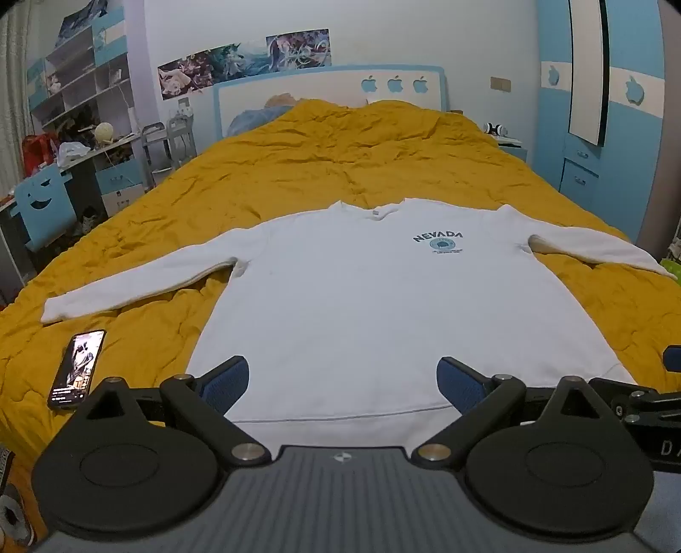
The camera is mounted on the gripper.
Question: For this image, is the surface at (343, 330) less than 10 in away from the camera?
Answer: No.

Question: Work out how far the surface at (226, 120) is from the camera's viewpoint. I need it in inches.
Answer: ~74.5 in.

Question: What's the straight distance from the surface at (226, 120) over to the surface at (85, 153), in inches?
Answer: ~44.2 in.

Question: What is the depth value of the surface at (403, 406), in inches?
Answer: ~10.3 in.

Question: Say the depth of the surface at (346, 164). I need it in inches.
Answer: ~40.2 in.

